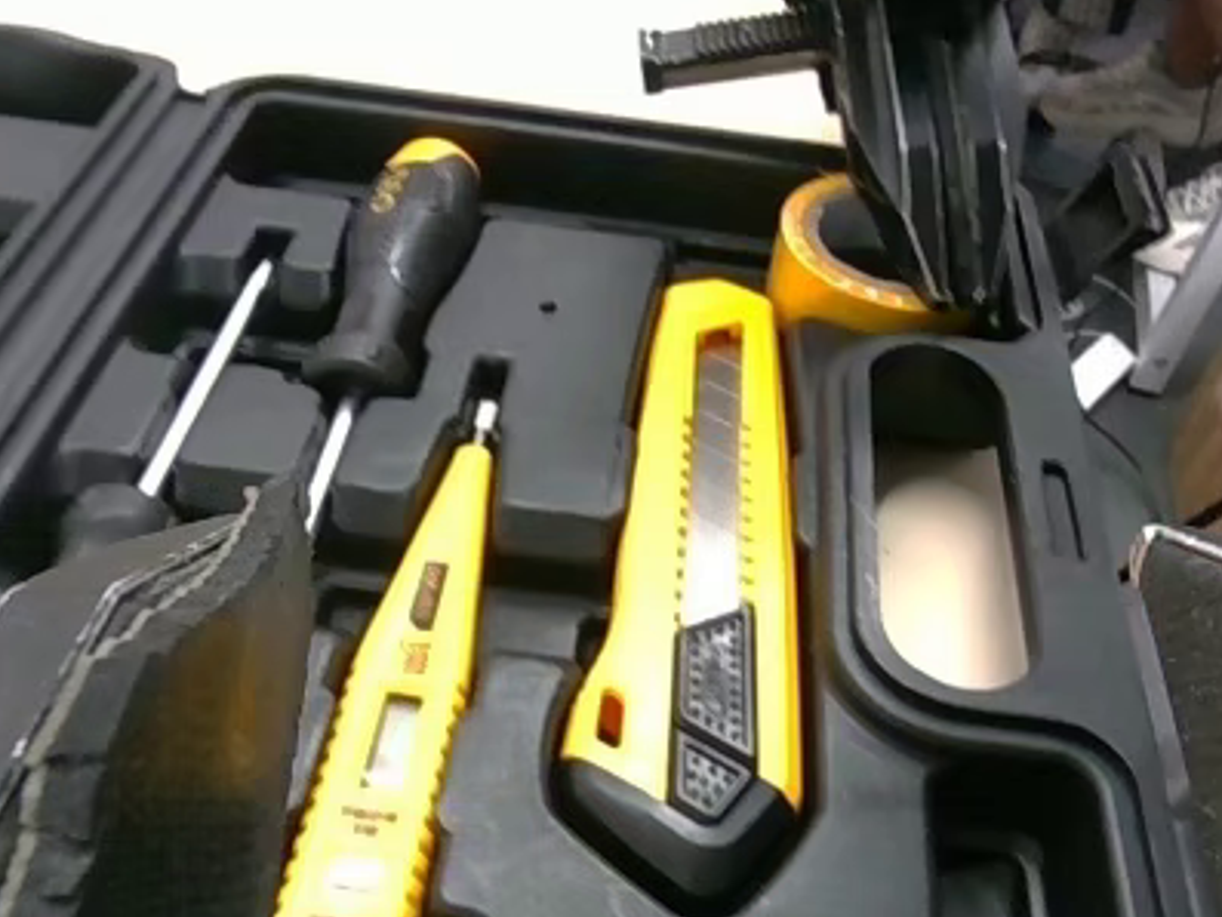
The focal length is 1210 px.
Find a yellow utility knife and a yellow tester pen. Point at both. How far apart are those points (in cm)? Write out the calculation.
Yellow utility knife: at (681, 752), depth ~ 17.8 cm
Yellow tester pen: at (358, 875), depth ~ 16.7 cm
Difference in the image plane ~ 4.8 cm
Depth difference = 17.8 - 16.7 = 1.1 cm
Straight-line distance = sqrt(difference in the image plane**2 + depth difference**2) = sqrt(4.8**2 + 1.1**2) = 4.9 cm
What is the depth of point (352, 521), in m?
0.21
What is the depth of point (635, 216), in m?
0.29
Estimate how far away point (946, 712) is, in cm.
18.3
